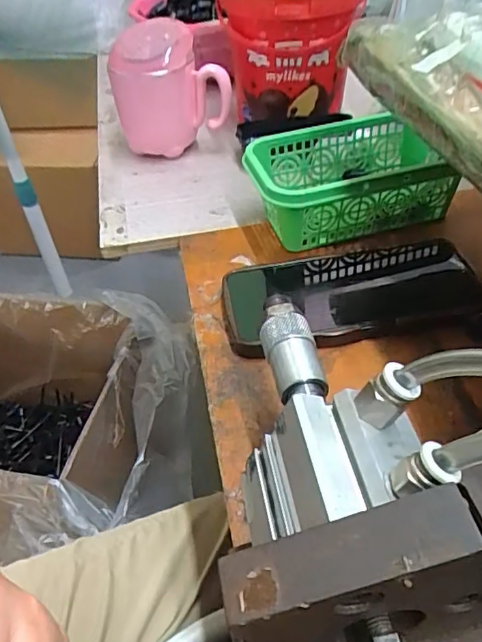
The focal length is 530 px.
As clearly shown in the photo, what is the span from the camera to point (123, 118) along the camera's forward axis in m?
0.546

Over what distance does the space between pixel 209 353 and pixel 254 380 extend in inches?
1.52

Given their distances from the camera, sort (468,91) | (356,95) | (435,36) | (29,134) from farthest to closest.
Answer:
(29,134) → (356,95) → (435,36) → (468,91)

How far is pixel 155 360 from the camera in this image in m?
0.671

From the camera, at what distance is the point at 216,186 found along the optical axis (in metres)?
0.498

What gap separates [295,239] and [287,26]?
189mm

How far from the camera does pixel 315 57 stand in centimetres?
49.4

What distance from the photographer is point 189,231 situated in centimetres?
44.9

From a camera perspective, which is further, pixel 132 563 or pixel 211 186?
pixel 211 186

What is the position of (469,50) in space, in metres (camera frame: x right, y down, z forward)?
(0.113, -0.133, 0.277)

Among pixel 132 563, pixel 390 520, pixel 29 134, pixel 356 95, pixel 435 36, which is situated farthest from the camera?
pixel 29 134

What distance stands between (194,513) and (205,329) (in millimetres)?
182

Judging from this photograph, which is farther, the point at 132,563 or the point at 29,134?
the point at 29,134

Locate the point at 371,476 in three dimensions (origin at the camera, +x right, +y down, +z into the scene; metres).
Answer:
(0.041, 0.049, 0.165)

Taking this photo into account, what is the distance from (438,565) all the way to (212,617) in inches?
12.07

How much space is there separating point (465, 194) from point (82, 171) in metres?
1.185

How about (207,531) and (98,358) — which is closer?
(207,531)

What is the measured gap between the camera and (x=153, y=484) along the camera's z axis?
559mm

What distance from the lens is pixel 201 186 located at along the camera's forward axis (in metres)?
0.501

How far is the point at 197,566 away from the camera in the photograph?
0.406 meters

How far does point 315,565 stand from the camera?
0.139 meters

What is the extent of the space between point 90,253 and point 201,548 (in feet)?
4.471

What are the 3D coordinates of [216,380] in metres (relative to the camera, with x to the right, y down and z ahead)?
(-0.016, 0.037, 0.325)
